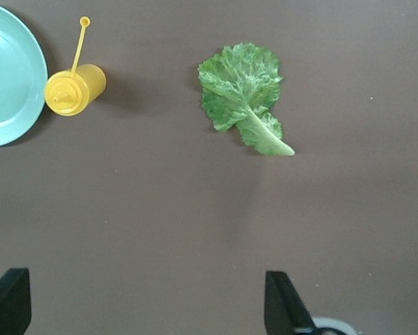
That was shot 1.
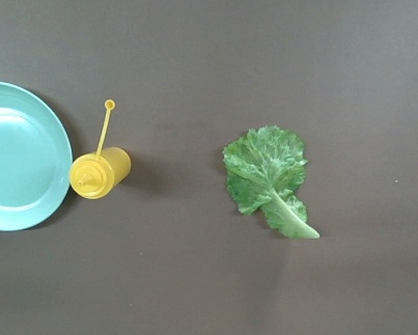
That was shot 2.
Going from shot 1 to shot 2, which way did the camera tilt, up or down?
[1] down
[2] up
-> [2]
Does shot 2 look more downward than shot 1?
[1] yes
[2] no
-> [2]
